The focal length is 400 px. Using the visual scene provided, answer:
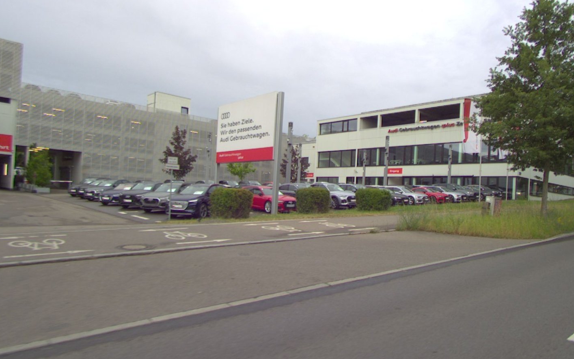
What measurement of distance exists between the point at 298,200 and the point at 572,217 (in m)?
12.2

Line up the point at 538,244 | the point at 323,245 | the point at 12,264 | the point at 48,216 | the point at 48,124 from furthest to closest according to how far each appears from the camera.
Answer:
the point at 48,124, the point at 48,216, the point at 538,244, the point at 323,245, the point at 12,264

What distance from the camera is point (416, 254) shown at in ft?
31.1

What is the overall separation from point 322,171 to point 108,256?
58330mm

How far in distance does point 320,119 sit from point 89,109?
34.3 metres

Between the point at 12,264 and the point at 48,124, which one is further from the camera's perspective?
the point at 48,124

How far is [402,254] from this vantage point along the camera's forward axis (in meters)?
9.24

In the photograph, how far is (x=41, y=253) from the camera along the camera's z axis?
7.30 m

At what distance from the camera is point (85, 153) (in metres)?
54.5

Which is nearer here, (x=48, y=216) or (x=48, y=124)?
(x=48, y=216)

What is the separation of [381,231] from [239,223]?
178 inches

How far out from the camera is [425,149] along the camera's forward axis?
65.0 m

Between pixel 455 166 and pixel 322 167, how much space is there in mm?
22094

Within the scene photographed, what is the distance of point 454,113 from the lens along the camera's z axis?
5550 centimetres

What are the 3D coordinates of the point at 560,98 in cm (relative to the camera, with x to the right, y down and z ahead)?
(1130, -319, 1679)

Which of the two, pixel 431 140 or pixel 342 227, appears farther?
pixel 431 140

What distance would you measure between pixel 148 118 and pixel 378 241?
55.5 metres

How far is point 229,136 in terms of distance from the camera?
24295 mm

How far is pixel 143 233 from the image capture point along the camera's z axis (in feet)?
33.2

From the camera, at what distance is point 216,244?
908cm

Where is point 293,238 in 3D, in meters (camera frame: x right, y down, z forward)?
(0.17, 1.49, 10.55)

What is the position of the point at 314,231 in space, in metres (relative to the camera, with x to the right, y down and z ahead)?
(0.82, 1.47, 11.84)

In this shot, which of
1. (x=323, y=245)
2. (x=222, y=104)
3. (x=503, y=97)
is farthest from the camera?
(x=222, y=104)
